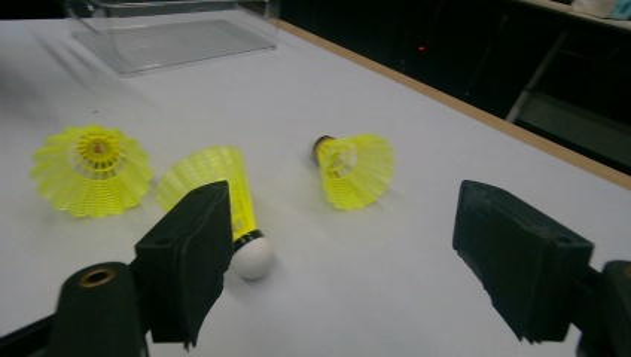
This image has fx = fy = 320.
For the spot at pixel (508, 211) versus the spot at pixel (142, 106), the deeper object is the spot at pixel (142, 106).
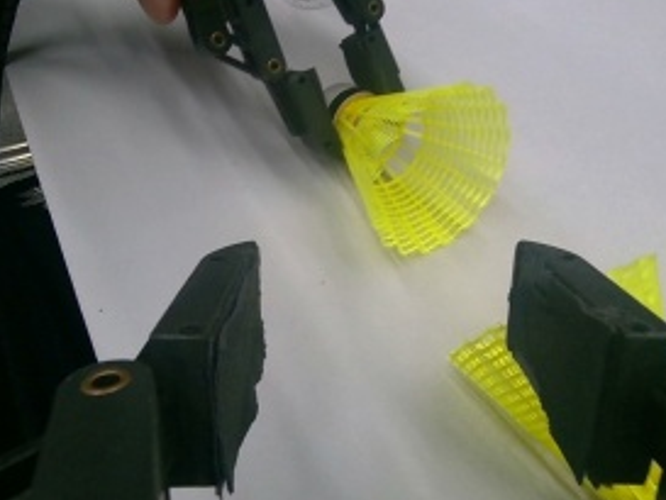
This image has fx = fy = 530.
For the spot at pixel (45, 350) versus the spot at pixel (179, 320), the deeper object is the spot at pixel (45, 350).
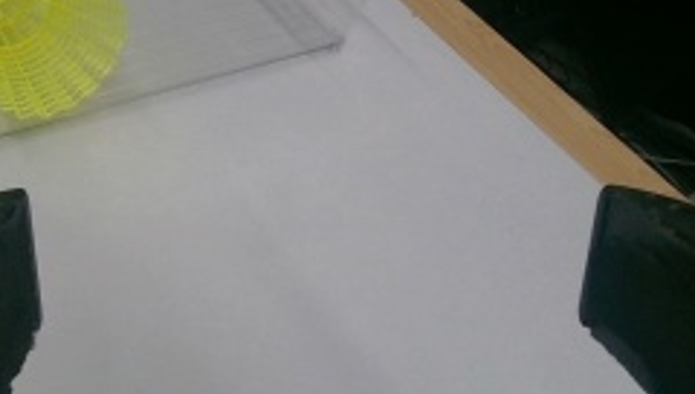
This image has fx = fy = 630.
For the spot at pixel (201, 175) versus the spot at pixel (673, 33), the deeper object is the spot at pixel (673, 33).
